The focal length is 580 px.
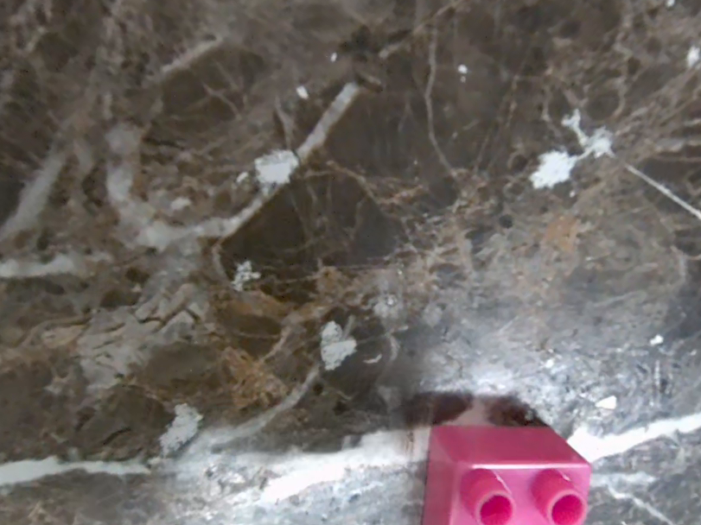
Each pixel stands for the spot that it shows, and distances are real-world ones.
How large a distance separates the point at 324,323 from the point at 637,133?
84 mm

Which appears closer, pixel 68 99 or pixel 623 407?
pixel 68 99

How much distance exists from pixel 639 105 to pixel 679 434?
0.080 m

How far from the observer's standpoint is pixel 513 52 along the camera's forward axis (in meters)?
0.130

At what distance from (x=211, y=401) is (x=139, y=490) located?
2.6cm

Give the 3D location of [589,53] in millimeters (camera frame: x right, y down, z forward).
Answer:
(54, -44, 133)

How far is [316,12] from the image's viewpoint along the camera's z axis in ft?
0.405

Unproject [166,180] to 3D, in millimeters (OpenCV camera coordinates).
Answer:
(-39, -16, 123)

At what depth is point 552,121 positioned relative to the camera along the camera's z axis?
13.4 cm

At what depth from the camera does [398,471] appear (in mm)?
140

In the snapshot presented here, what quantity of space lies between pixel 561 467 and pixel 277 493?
65 mm

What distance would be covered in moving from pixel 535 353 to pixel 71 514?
0.373ft

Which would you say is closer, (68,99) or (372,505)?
(68,99)

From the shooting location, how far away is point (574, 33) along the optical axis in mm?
132

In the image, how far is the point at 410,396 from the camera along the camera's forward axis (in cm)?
13.8

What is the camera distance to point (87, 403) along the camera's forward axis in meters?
0.127

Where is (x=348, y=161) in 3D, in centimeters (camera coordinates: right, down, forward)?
(0.0, -2.0, 12.8)

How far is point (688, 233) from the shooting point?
143 millimetres

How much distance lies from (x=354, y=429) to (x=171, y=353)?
0.045 m

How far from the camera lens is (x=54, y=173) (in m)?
0.120
